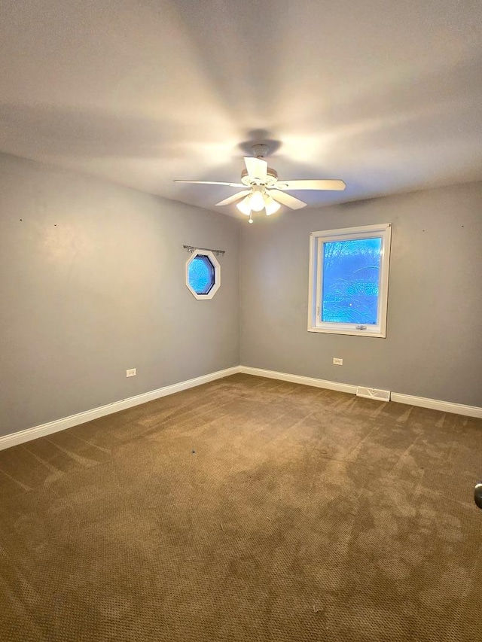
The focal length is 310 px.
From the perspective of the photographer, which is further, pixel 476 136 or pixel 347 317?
pixel 347 317

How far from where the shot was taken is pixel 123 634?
3.90 feet

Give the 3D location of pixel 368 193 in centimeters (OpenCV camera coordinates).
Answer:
(148, -147, 357)

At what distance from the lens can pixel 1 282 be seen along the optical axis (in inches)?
101

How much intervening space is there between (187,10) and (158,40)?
218mm

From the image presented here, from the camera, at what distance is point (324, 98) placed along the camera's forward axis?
1801 millimetres

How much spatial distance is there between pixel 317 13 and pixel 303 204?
165cm

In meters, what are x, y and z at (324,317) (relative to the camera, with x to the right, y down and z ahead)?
(1.16, -0.04, 4.29)

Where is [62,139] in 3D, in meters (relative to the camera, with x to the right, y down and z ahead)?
(-1.34, -1.36, 2.31)

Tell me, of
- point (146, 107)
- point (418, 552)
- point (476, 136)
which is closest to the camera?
point (418, 552)

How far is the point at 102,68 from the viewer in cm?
157

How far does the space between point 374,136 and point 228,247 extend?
8.92 feet

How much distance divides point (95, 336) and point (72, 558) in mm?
2085

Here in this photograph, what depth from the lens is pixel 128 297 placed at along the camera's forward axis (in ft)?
11.4

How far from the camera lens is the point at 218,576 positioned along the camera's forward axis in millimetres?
1436

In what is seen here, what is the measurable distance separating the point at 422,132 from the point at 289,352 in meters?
3.03

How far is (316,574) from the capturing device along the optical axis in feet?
4.75

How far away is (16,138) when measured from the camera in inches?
90.3

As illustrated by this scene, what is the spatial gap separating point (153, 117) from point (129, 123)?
20cm

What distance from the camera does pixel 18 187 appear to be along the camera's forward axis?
8.58 feet

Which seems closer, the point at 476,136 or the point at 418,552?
the point at 418,552

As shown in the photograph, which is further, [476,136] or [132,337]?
[132,337]

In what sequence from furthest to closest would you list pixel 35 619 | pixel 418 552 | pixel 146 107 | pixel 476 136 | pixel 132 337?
pixel 132 337 > pixel 476 136 > pixel 146 107 > pixel 418 552 > pixel 35 619
